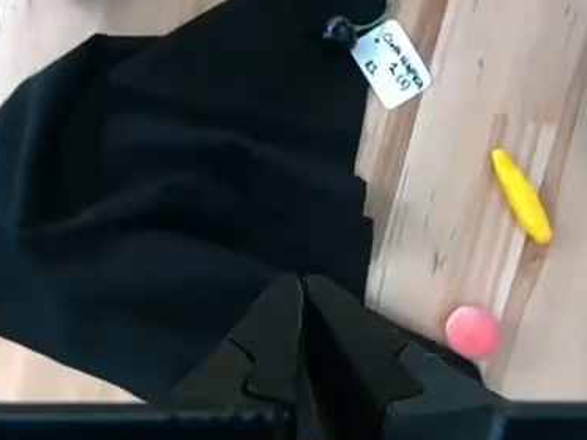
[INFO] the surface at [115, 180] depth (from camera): 31.7 cm
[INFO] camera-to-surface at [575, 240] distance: 34.2 cm
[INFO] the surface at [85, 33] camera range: 34.3 cm
